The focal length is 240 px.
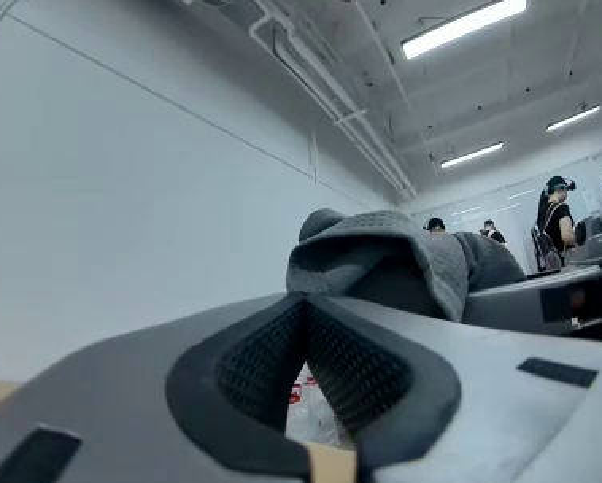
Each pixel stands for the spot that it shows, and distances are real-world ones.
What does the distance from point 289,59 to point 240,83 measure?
1.556 feet

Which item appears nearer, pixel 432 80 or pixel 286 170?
pixel 286 170

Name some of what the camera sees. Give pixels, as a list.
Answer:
- cloth (394, 255)

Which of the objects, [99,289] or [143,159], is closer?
[99,289]

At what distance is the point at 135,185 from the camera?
3.255 feet

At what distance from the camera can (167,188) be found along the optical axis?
3.721ft

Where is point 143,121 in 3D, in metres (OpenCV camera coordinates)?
(-0.841, -0.583, 1.019)

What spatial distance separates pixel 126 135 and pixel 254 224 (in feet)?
3.15

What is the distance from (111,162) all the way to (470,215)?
595.1 cm

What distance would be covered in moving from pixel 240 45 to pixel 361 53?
1688mm

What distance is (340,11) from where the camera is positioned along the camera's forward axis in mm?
1788

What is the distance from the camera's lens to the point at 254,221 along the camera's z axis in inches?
64.78

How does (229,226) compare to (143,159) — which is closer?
(143,159)

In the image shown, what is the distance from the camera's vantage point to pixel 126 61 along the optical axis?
2.944 ft

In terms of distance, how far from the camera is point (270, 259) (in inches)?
67.52

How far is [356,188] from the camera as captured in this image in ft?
11.52

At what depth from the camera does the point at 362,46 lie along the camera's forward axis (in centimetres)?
223.5

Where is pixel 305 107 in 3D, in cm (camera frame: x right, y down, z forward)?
(5.6, -164.5, 263.8)
